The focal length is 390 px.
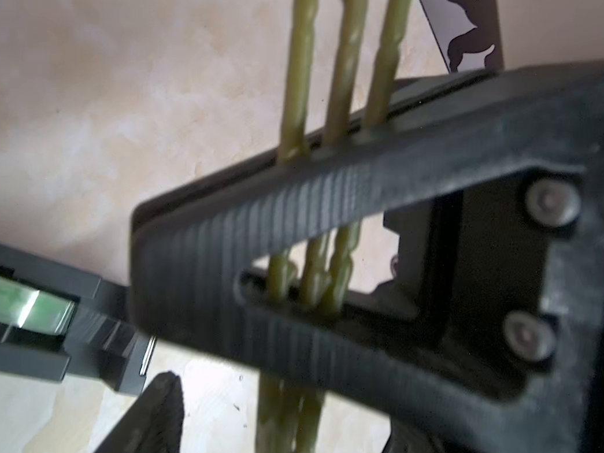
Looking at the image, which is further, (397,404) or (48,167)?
(48,167)

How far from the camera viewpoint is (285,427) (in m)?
0.074

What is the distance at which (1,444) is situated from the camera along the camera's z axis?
19.6cm

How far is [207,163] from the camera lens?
0.916 ft

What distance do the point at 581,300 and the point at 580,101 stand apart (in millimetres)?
29

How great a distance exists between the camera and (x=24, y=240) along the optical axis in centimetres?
20.4

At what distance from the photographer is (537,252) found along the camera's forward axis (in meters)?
0.063

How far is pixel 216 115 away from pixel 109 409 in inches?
7.53

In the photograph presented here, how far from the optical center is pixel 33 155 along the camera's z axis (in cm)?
20.7

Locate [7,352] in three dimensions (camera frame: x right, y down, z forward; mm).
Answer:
(-116, 46, 153)

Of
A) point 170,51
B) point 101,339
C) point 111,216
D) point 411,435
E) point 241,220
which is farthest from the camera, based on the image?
point 170,51

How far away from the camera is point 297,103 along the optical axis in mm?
61

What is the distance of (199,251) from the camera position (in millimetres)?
54

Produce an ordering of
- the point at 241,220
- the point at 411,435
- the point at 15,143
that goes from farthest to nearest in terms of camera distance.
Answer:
1. the point at 15,143
2. the point at 411,435
3. the point at 241,220

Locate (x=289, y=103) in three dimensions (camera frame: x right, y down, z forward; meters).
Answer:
(-0.002, -0.019, 0.061)

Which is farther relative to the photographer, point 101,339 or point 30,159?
point 30,159

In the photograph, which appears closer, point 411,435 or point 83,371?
point 411,435

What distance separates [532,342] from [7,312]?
0.541ft

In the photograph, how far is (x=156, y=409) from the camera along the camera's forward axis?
0.270 feet

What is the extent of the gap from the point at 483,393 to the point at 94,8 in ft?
0.918

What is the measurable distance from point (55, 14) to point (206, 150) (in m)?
0.122

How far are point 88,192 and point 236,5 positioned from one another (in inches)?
7.45

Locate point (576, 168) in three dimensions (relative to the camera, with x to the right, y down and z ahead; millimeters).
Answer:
(40, -8, 58)
